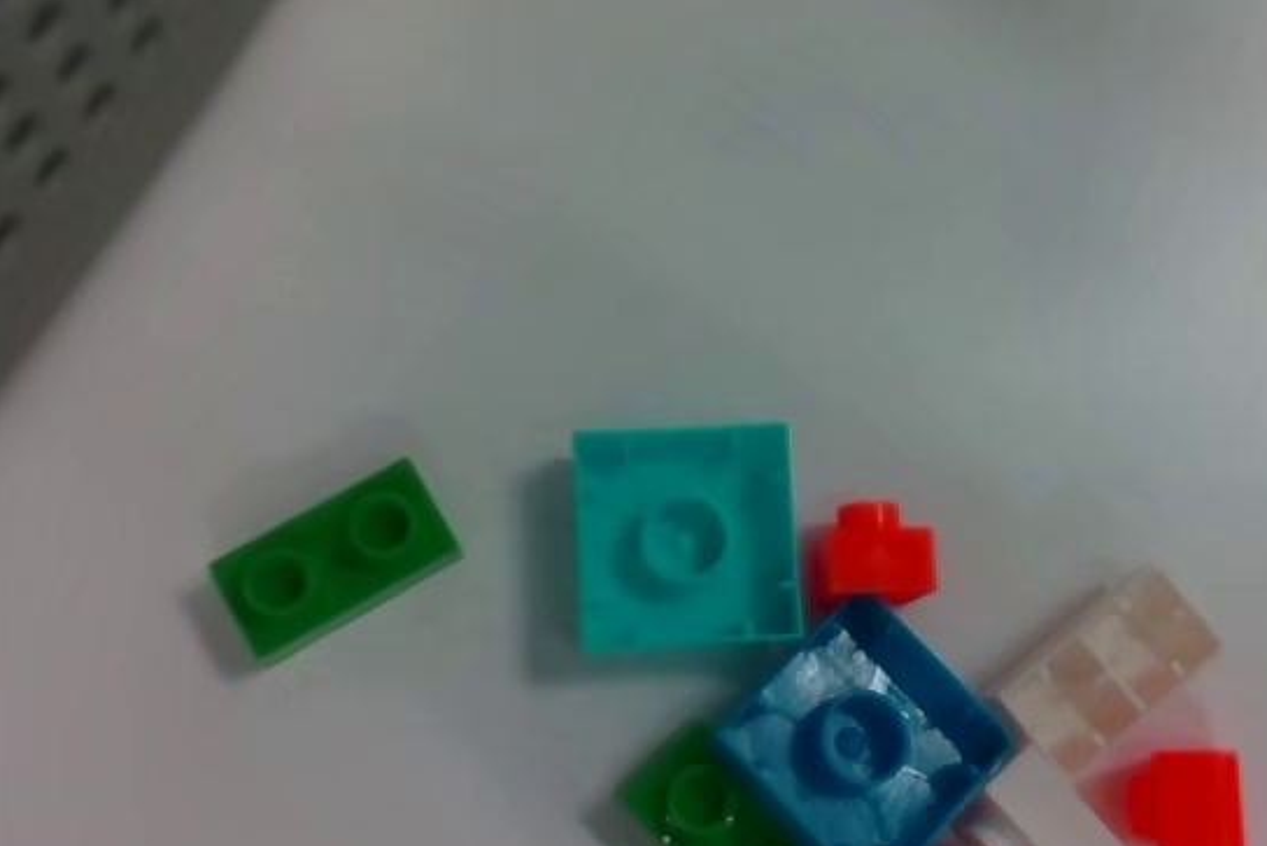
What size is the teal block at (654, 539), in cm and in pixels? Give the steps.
True size ≈ 3.1 cm
Opposite edges: (579, 543), (795, 533)
Size in the image = √((795 - 579)² + (543 - 533)²) = 216 px
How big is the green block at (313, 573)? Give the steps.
True size ≈ 3.1 cm
Opposite edges: (235, 617), (435, 506)
Size in the image = √((435 - 235)² + (617 - 506)²) = 229 px
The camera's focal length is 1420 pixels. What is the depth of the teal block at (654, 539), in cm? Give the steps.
Distance from the camera = focal length · true size / size in the image = 1420 · 3.1 / 216 = 20.4 cm
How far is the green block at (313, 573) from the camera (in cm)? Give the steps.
Distance from the camera = focal length · true size / size in the image = 1420 · 3.1 / 229 = 19.2 cm
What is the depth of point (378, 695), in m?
0.205
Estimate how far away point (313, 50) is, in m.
0.221
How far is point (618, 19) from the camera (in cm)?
22.7
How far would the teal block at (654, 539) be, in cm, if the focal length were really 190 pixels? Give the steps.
Distance from the camera = focal length · true size / size in the image = 190 · 3.1 / 216 = 2.7 cm
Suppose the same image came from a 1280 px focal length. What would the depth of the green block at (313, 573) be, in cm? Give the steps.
Distance from the camera = focal length · true size / size in the image = 1280 · 3.1 / 229 = 17.3 cm
